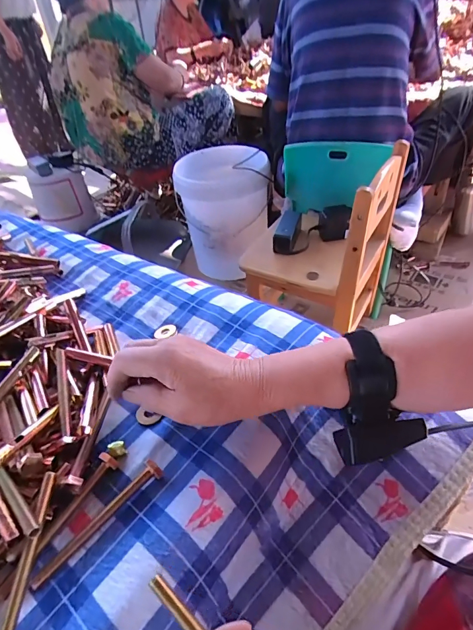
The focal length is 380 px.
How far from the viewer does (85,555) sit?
0.869 ft

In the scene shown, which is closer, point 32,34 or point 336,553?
point 336,553

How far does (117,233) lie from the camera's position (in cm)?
143.3

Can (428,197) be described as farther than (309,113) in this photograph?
Yes

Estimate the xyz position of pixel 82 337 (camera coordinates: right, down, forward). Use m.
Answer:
(-0.163, 0.024, 0.403)

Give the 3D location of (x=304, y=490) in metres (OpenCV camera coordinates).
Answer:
(0.060, 0.155, 0.336)

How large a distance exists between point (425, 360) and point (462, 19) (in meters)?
2.11

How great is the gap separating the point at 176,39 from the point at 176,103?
1089 mm

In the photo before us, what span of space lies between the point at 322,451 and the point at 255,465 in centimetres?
7.5

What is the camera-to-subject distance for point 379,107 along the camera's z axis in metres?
0.87

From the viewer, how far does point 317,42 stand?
869 millimetres

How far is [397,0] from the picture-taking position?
2.556ft

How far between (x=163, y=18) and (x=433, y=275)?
2.12 metres

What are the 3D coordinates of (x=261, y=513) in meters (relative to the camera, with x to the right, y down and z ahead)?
(0.020, 0.158, 0.303)

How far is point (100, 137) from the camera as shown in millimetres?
1358

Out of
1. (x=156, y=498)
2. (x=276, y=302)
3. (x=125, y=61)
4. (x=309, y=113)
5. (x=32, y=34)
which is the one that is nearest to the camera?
(x=156, y=498)

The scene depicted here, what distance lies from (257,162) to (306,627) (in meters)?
1.14

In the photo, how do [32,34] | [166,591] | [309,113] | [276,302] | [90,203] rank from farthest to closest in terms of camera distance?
[32,34]
[90,203]
[276,302]
[309,113]
[166,591]

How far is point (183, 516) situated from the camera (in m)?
0.28

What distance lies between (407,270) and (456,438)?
1.04m

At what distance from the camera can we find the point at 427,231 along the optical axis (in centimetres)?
130.0

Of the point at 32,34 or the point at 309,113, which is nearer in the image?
the point at 309,113

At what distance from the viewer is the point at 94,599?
241mm
